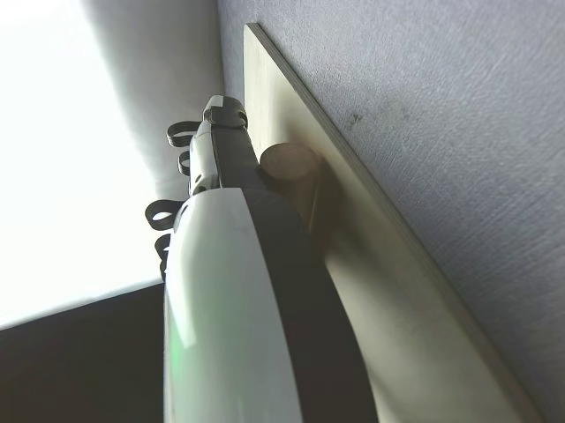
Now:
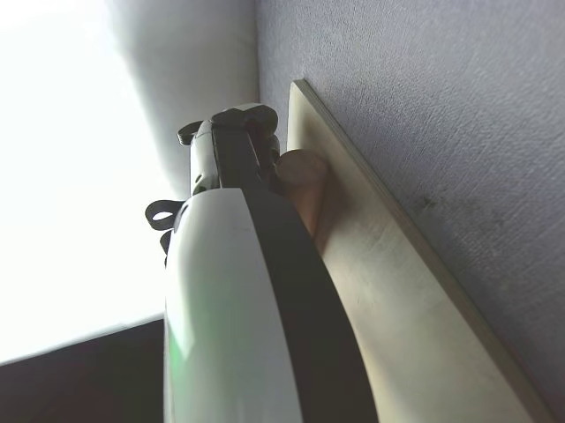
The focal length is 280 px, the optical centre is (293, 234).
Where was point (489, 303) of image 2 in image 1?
[404, 200]
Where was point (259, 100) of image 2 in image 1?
[221, 57]
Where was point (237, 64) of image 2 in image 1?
[197, 17]
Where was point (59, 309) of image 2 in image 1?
[22, 280]
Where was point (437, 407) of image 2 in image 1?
[372, 317]
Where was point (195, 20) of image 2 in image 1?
out of view
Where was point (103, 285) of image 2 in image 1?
[68, 253]
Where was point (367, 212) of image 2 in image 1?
[310, 141]
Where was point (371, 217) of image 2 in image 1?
[313, 145]
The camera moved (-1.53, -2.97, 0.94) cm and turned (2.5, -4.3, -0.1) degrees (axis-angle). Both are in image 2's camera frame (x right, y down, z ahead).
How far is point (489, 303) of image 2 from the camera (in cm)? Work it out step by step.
Same point in image 1: (404, 200)
Lens distortion: too large to triangulate
Depth by eye: about 8.6 cm
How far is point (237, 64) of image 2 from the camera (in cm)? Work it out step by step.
Same point in image 1: (197, 17)
Lens distortion: too large to triangulate
Depth by eye: about 23.2 cm
